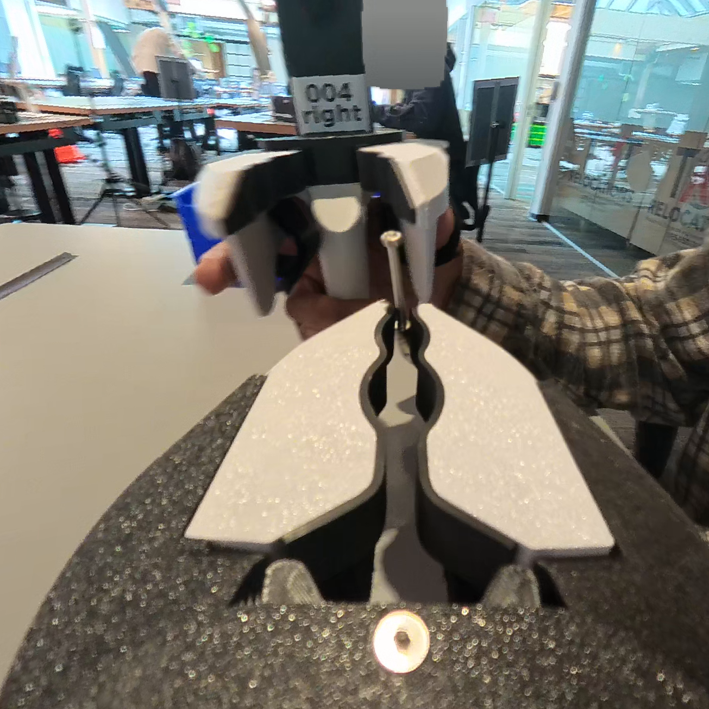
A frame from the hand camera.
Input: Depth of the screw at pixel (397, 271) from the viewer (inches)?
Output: About 5.0 inches.
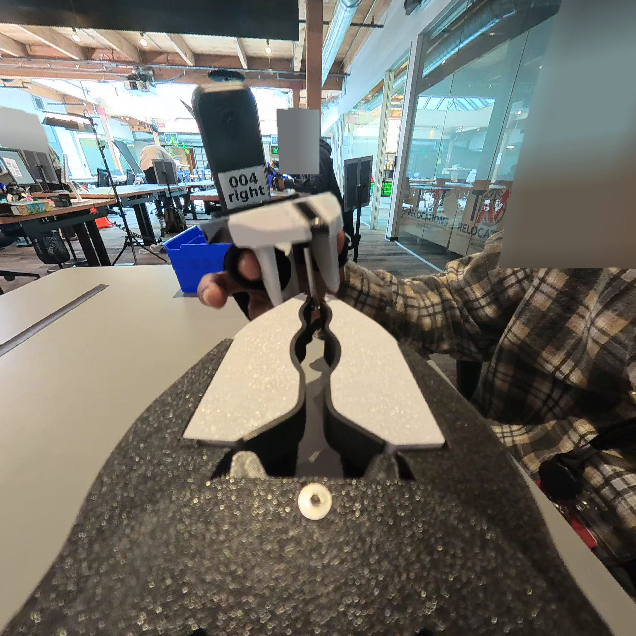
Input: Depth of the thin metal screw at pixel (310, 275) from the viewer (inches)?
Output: About 6.2 inches.
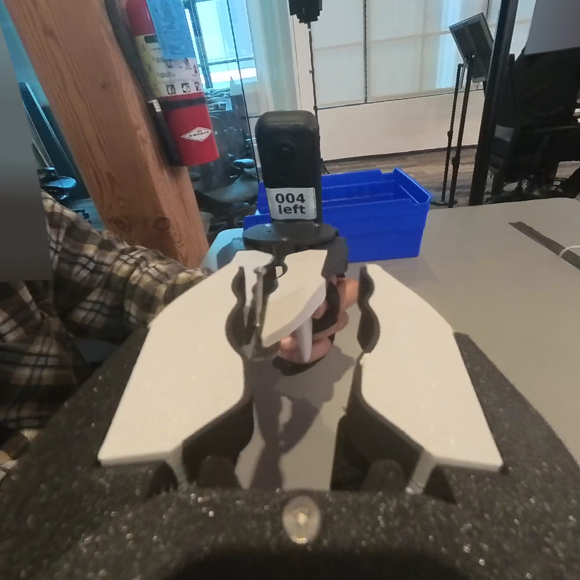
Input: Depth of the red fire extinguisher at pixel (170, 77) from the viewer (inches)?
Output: About 25.9 inches.
